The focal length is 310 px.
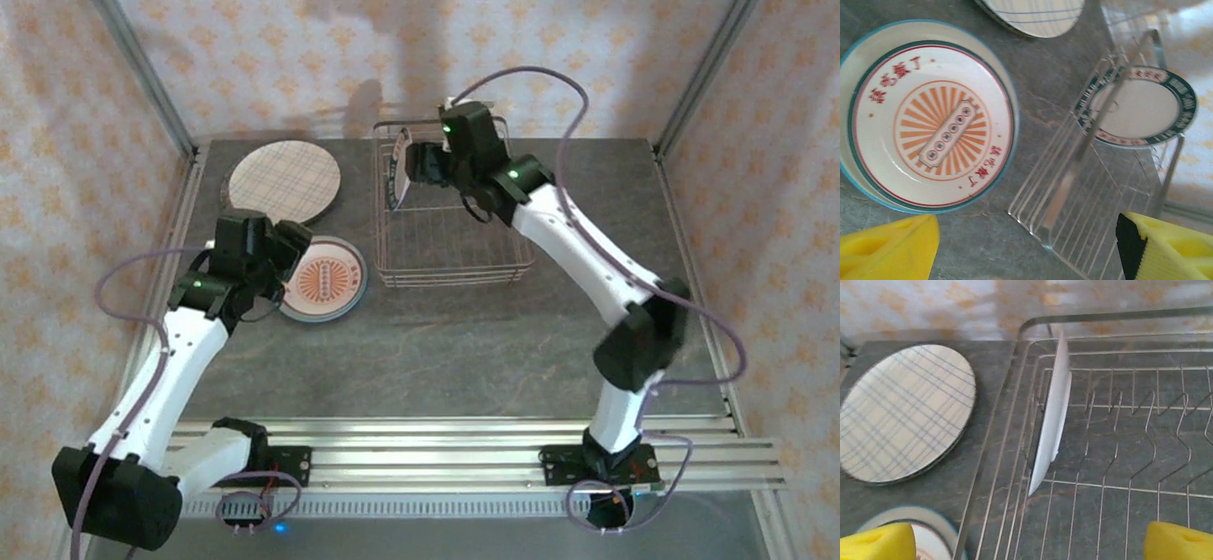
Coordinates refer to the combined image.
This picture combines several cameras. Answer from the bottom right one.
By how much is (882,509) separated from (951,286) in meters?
0.353

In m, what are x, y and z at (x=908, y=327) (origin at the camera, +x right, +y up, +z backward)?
(-0.230, 0.178, -0.599)

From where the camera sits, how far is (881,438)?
0.490 metres

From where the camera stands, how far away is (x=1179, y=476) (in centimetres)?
36.6

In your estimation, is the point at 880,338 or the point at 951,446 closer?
the point at 951,446

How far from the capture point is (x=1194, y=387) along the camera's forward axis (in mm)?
413

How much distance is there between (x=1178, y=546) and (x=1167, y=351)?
42.8 cm

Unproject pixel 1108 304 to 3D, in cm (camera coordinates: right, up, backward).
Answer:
(11.6, 16.3, -43.3)

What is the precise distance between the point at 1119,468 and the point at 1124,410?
8.4 cm

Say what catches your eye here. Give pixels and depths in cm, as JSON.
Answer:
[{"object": "rack", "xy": [1128, 315], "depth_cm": 36.8}]

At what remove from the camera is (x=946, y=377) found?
0.516 m

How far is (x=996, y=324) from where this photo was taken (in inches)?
20.73

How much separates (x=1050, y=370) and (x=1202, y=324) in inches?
8.79

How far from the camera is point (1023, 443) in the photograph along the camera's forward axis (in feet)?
1.462

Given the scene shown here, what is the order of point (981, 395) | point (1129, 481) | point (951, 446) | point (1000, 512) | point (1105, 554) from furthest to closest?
point (981, 395), point (951, 446), point (1000, 512), point (1129, 481), point (1105, 554)

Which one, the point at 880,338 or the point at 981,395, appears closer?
the point at 981,395

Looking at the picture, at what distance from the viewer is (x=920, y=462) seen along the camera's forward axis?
1.457 feet

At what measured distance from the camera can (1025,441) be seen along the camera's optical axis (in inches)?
17.57
